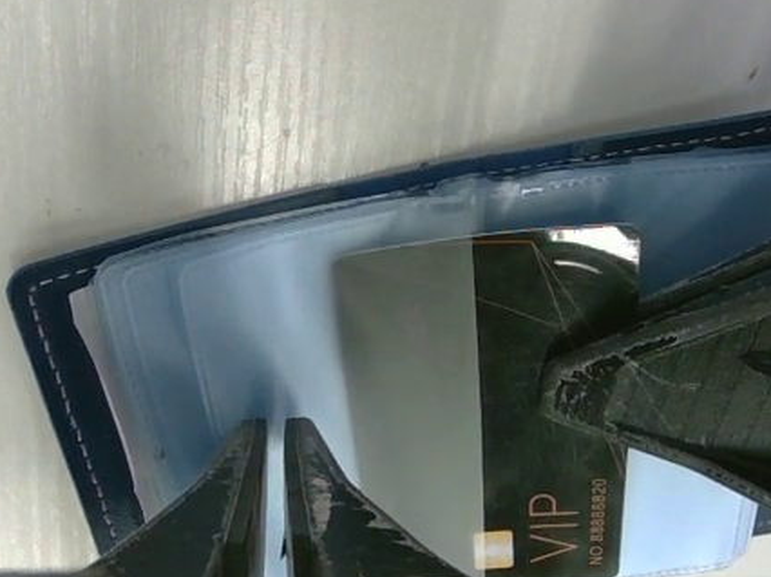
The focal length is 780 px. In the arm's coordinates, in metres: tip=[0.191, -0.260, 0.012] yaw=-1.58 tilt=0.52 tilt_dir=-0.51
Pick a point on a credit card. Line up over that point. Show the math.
Credit card: pixel (542, 380)
Spot straight below the gripper: (262, 418)
Error right in the picture ≈ 0.049 m
Error up in the picture ≈ 0.011 m
Picture right, in the arm's axes = (cos(yaw), sin(yaw)) = (cos(-1.58), sin(-1.58)) = (-0.009, -1.000)
Picture up, in the arm's axes = (-sin(yaw), cos(yaw)) = (1.000, -0.009)
Move = error right × picture right + error up × picture up = 0.049 × (-0.009, -1.000) + 0.011 × (1.000, -0.009) = (0.011, -0.049) m
New position = tip + move = (0.191, -0.260) + (0.011, -0.049) = (0.202, -0.309) m
Distance to move = √(0.011² + (-0.049)²) = 0.050 m
Lined up before moving (within 0.02 m)? 0.050 ≥ 0.02, so no
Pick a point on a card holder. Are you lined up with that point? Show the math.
Card holder: pixel (199, 319)
Spot straight below the gripper: (262, 418)
Error right in the picture ≈ -0.012 m
Error up in the picture ≈ 0.026 m
Picture right, in the arm's axes = (cos(yaw), sin(yaw)) = (cos(-1.58), sin(-1.58)) = (-0.009, -1.000)
Picture up, in the arm's axes = (-sin(yaw), cos(yaw)) = (1.000, -0.009)
Move = error right × picture right + error up × picture up = -0.012 × (-0.009, -1.000) + 0.026 × (1.000, -0.009) = (0.026, 0.012) m
New position = tip + move = (0.191, -0.260) + (0.026, 0.012) = (0.217, -0.248) m
Distance to move = √(0.026² + 0.012²) = 0.029 m
Lined up (within 0.02 m)? 0.029 ≥ 0.02, so no
